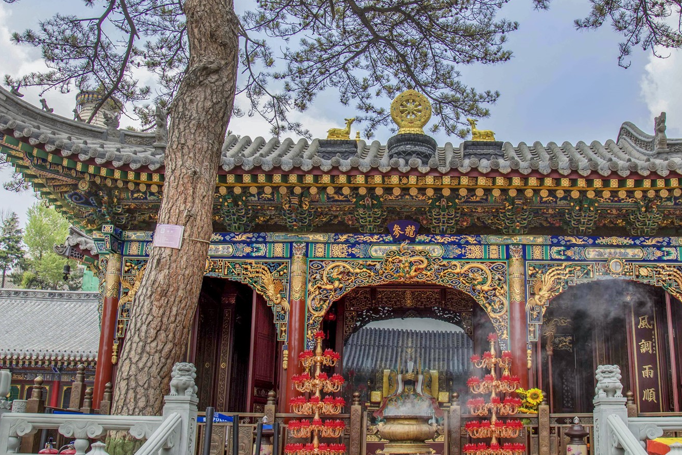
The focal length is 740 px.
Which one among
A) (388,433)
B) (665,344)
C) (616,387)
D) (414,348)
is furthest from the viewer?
(414,348)

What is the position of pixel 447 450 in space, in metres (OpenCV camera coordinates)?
(1.08, 2.25, 7.46)

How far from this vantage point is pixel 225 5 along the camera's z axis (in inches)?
226

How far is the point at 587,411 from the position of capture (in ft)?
32.6

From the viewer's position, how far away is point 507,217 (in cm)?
806

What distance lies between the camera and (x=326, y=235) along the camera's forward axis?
8365 millimetres

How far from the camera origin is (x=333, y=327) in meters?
9.97

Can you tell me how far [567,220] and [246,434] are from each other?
4113 millimetres

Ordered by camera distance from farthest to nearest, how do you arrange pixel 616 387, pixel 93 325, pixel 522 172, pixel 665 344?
pixel 93 325, pixel 665 344, pixel 522 172, pixel 616 387

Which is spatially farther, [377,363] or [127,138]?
[377,363]

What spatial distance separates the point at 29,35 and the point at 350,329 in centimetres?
521

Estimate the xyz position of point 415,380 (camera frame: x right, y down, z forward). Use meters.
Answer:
(0.73, 1.48, 7.16)

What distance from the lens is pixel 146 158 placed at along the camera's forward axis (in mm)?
7521

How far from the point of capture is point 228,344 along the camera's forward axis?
31.8ft

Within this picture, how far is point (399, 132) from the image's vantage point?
913 centimetres

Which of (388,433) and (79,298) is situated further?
(79,298)

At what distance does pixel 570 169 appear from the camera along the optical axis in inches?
284

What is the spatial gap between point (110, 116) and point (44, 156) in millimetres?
1168

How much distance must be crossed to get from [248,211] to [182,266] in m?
3.14

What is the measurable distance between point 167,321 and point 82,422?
829 mm

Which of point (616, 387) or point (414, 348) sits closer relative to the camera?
point (616, 387)

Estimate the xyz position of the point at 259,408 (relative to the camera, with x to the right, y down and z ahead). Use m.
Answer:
(-0.97, 2.15, 8.94)

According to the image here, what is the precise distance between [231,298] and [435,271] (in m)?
2.98
